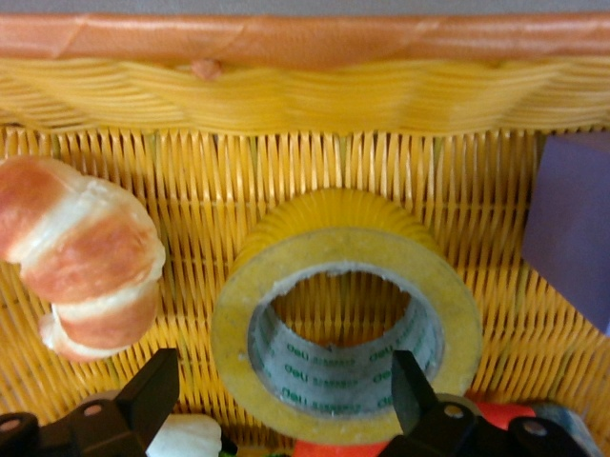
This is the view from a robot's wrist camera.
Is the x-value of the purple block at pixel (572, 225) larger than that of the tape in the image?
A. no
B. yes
B
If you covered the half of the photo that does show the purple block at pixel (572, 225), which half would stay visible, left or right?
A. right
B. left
B
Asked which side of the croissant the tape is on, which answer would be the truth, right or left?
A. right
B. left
A
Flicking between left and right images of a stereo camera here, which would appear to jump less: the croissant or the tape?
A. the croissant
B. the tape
B
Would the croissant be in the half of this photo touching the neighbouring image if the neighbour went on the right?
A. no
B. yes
A
